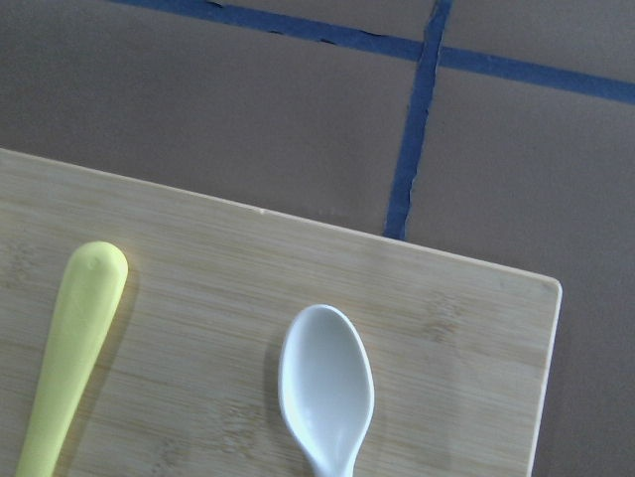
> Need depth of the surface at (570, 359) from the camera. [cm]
18.7
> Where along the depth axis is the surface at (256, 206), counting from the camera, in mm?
199
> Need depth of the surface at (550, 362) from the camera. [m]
0.187
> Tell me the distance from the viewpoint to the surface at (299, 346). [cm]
17.0
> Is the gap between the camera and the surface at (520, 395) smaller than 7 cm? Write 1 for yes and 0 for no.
0
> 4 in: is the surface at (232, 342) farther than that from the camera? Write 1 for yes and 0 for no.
1
